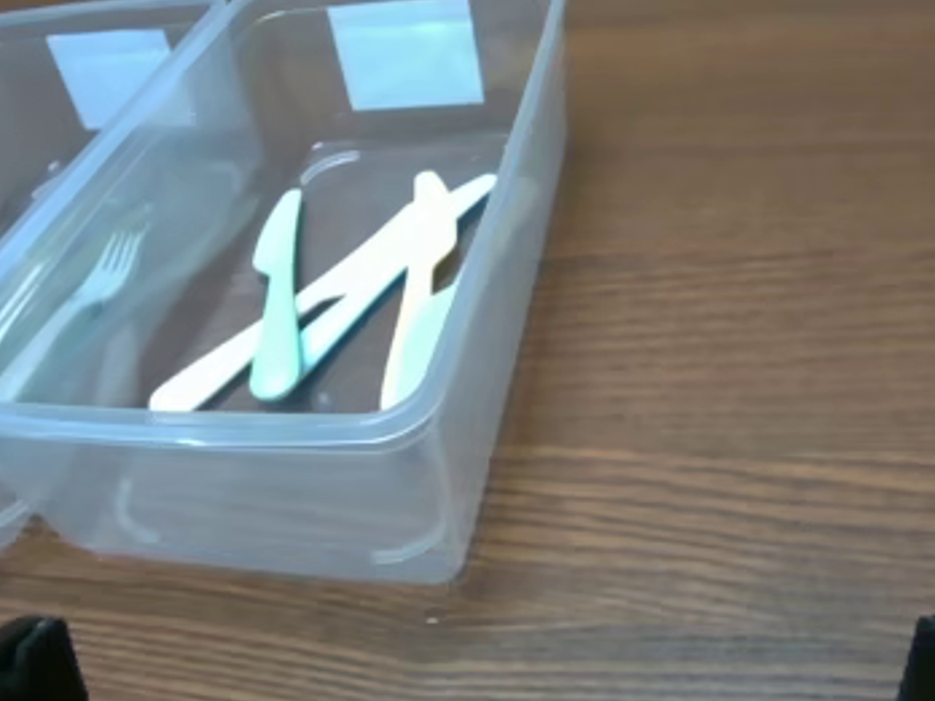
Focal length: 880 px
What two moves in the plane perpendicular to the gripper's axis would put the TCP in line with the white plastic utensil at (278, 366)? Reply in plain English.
Go 89 mm left and 96 mm down.
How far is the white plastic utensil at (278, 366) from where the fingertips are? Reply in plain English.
My estimate: 294 mm.
